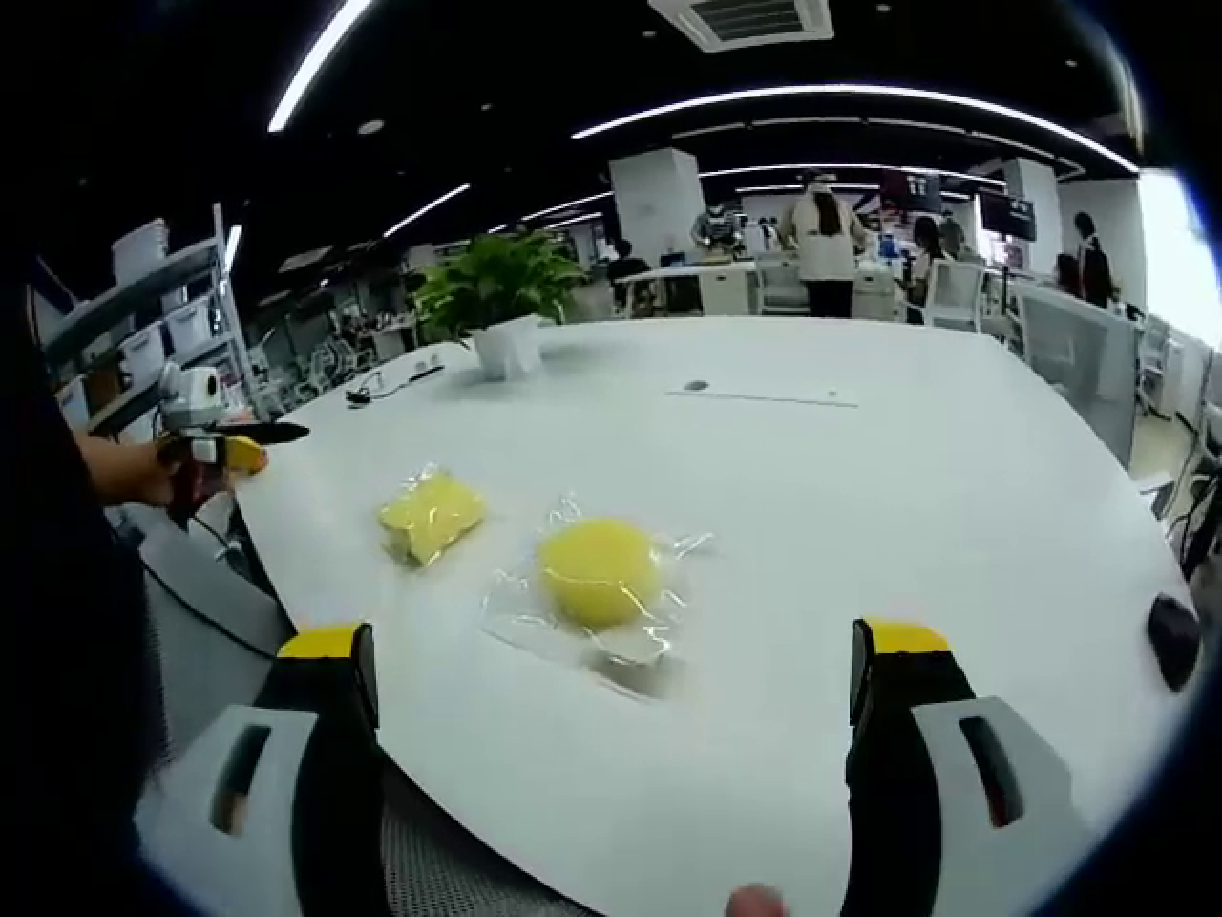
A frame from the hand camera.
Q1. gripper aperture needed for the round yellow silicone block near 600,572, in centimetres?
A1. 7.4 cm.

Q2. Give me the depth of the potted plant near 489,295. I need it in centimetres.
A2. 73.0 cm.

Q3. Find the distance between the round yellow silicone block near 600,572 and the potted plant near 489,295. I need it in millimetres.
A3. 661 mm.

